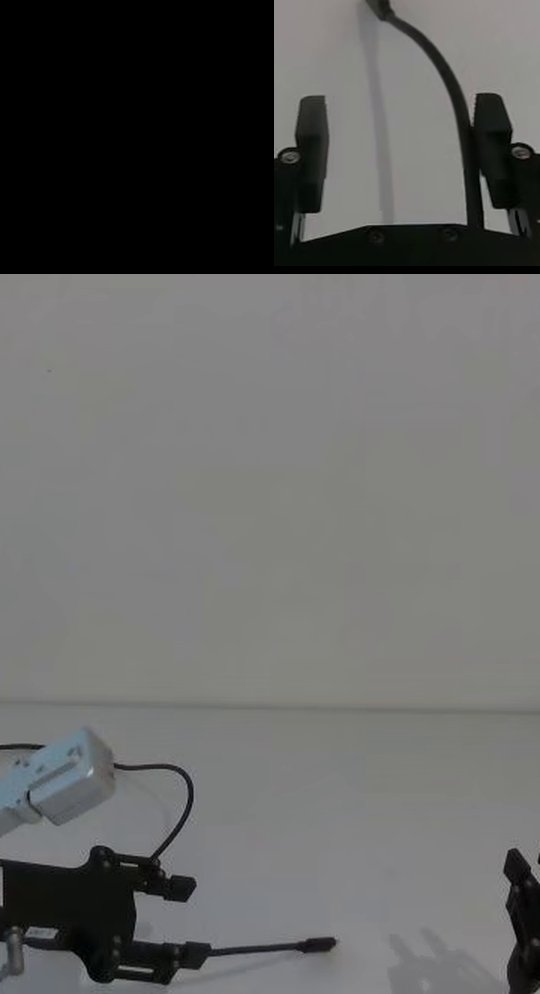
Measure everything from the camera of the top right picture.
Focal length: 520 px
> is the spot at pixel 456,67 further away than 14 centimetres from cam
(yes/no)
Yes
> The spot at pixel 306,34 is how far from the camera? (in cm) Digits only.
25.2
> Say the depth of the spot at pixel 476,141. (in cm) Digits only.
16.3
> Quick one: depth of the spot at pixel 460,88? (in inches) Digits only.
9.1
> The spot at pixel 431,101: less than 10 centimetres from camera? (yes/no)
No
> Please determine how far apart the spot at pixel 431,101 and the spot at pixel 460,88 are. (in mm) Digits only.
14
